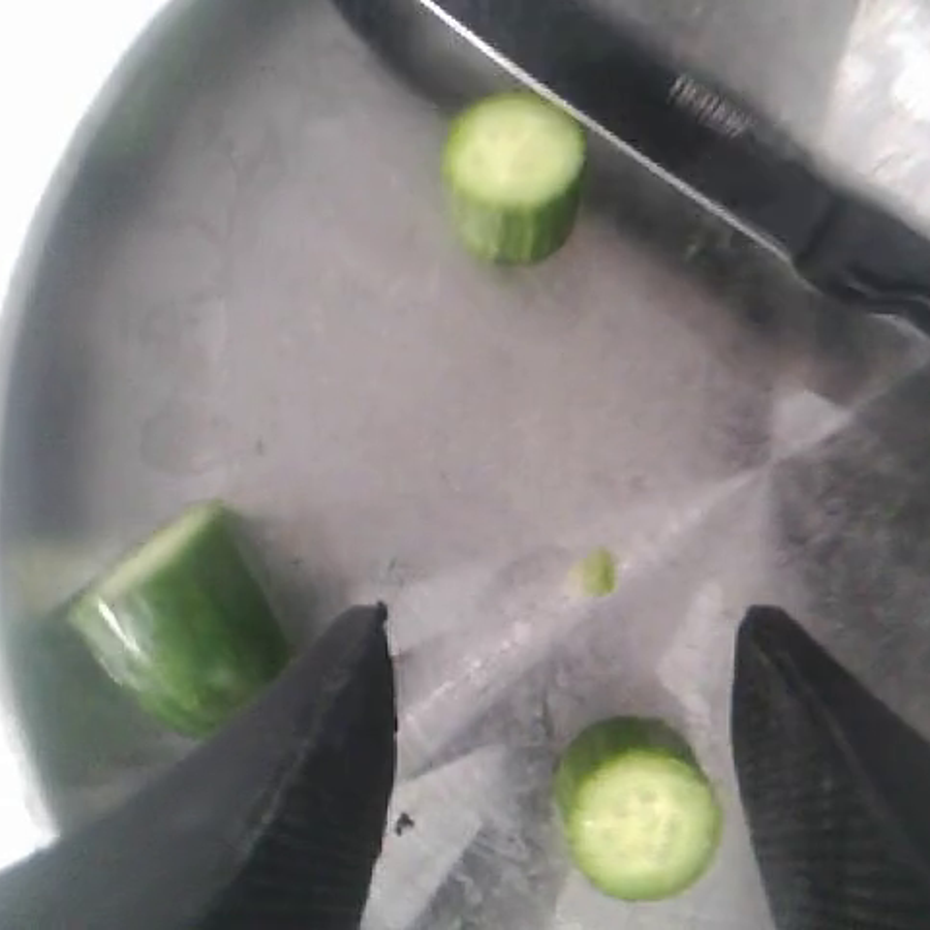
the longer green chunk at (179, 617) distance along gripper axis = 15 mm
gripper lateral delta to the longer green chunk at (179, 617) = left 54 mm
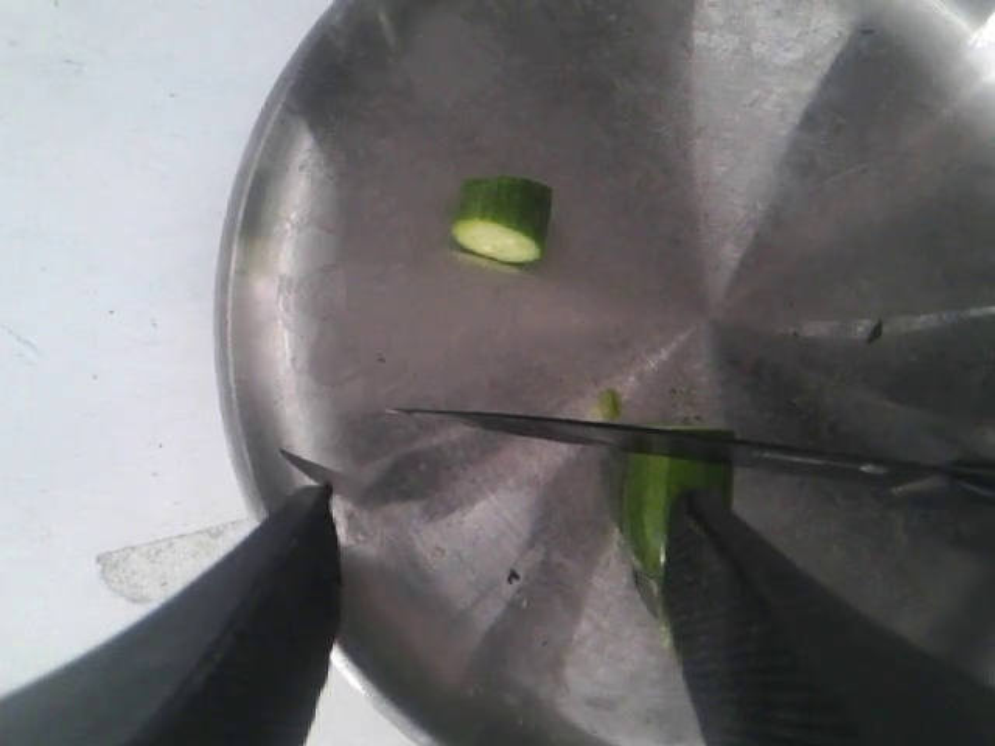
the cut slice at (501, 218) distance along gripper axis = 65 mm
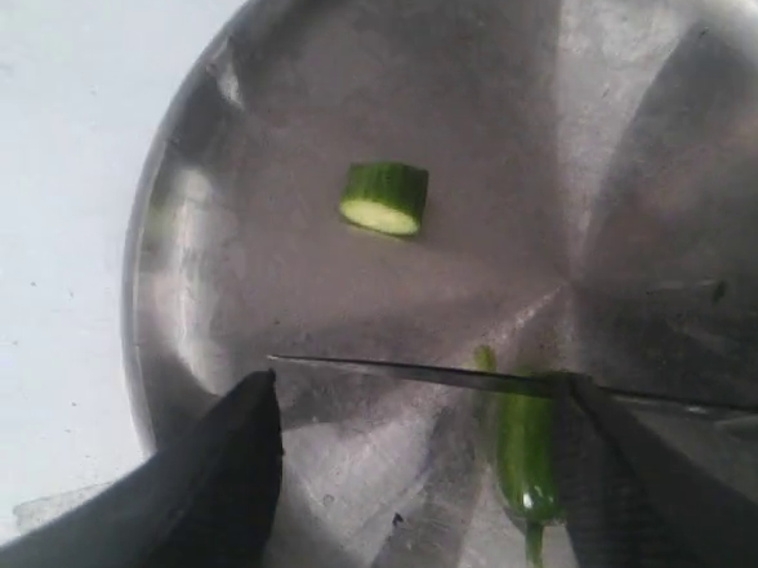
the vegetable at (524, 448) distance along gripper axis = 32 mm
